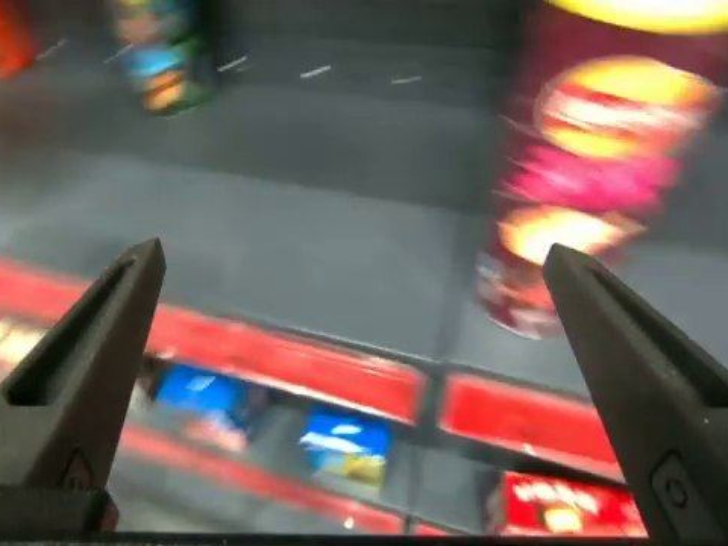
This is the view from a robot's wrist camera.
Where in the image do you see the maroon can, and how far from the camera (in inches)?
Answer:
column 598, row 167, 9.0 in
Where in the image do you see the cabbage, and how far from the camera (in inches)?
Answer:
This image doesn't seem to have a cabbage in it.
